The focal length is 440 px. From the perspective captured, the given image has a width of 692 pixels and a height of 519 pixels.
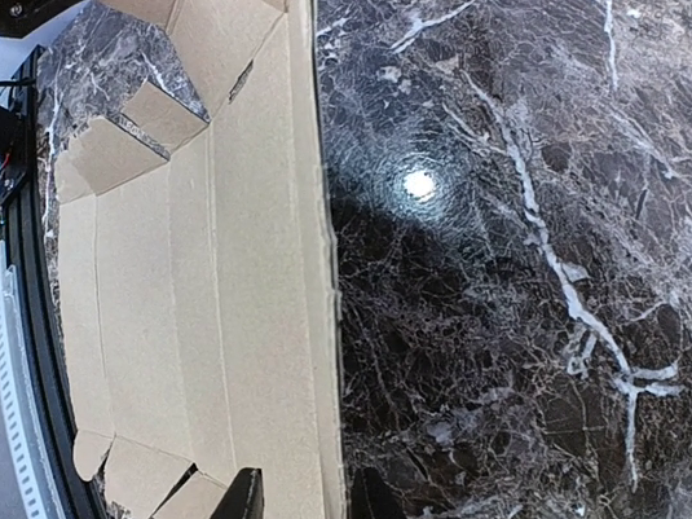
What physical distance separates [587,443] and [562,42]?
212 millimetres

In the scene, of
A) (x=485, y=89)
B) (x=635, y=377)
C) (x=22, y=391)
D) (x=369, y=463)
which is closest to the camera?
(x=635, y=377)

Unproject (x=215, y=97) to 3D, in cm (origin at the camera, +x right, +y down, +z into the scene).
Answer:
(-5.7, -7.3, 18.3)

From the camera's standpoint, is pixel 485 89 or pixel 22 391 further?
pixel 22 391

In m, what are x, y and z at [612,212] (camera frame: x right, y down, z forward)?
(0.129, -0.022, 0.187)

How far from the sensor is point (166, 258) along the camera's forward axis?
9.13 inches

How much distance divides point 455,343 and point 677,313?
10.9 centimetres

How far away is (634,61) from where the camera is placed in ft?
0.645

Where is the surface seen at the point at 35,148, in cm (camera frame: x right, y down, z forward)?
(-36.4, -13.4, 42.2)

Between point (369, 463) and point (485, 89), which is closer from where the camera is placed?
point (369, 463)

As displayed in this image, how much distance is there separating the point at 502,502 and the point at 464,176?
0.523ft

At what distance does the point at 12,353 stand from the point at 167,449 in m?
0.243

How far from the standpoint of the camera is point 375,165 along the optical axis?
24.1 cm

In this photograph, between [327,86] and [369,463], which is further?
[327,86]

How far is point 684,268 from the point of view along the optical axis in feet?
0.547

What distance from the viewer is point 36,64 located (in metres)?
0.511

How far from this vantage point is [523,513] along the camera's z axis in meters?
0.168

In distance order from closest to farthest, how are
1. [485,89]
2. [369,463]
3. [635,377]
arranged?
1. [635,377]
2. [369,463]
3. [485,89]

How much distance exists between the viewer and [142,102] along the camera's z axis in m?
0.203

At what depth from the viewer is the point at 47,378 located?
310 mm

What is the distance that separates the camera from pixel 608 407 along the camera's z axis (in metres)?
0.167

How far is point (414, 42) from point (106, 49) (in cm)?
36.5

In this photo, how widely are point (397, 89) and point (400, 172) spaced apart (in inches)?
2.17
